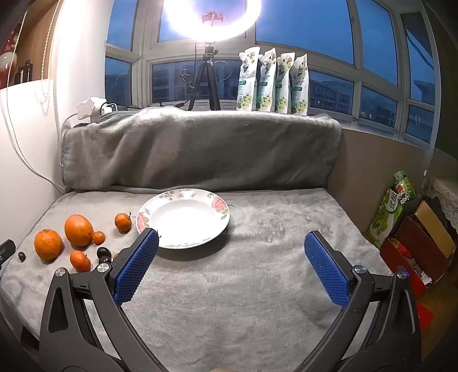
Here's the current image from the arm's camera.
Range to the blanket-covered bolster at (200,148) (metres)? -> Approximately 0.393 m.
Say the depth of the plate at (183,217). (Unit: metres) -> Approximately 0.341 m.
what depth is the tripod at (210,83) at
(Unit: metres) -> Approximately 0.421 m.
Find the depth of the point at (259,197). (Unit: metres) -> Approximately 0.417 m.
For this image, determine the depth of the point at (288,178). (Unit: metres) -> Approximately 0.440 m.
